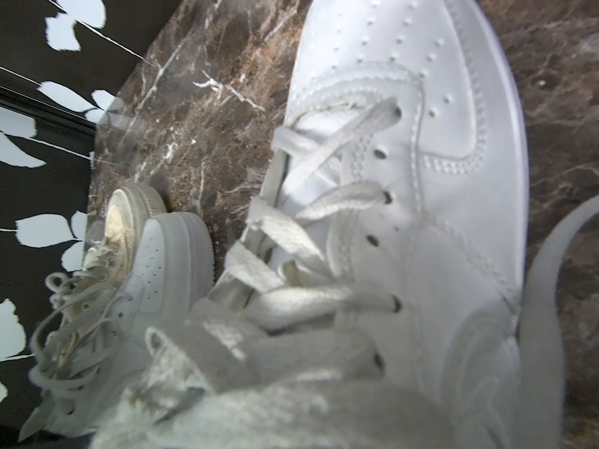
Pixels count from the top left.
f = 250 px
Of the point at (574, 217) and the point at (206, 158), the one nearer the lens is the point at (574, 217).
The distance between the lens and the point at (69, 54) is 0.501m.
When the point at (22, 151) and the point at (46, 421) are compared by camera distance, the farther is the point at (22, 151).
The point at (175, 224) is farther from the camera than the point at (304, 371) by 0.187m.
